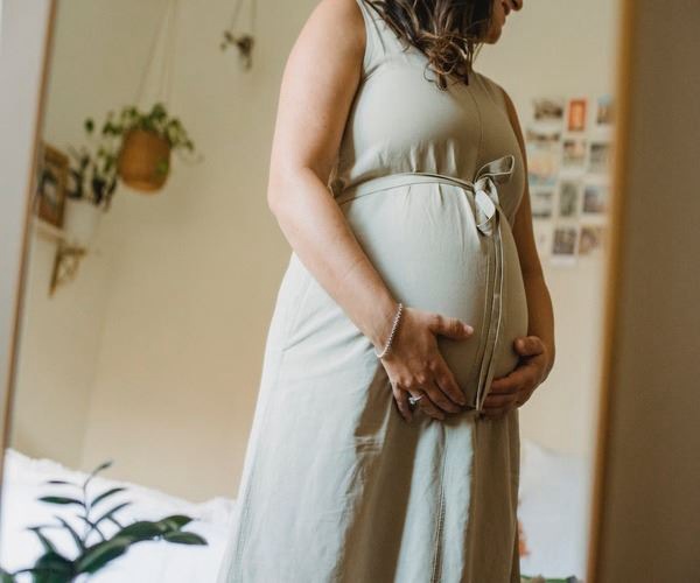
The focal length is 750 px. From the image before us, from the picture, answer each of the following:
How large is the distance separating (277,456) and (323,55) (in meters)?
0.39

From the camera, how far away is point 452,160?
2.48ft

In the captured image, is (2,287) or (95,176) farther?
(95,176)

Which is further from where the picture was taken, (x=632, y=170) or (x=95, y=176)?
(x=95, y=176)

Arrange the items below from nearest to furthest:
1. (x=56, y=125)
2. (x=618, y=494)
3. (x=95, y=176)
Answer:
(x=618, y=494) < (x=56, y=125) < (x=95, y=176)

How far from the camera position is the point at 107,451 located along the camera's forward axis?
1241mm

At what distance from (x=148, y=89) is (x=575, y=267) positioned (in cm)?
101

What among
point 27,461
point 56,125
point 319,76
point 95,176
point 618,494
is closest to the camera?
point 618,494

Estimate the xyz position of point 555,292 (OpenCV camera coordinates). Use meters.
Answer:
(0.31, 0.00, 1.14)

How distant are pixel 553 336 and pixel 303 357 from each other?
314mm

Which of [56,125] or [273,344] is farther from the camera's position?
[56,125]

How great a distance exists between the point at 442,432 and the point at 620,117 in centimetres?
32

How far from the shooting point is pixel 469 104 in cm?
78

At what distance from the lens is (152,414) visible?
1.34 m

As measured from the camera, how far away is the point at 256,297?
1353mm

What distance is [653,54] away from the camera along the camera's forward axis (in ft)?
2.17

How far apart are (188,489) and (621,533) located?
78 centimetres

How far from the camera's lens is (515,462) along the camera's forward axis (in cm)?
79

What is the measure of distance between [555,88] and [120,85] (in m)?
0.89

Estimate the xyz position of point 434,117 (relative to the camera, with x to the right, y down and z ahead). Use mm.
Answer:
(84, -174, 742)

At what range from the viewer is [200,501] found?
1212 mm

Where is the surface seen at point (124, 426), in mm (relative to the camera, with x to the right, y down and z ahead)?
(-389, 232, 1285)

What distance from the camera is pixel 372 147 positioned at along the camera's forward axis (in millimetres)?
741
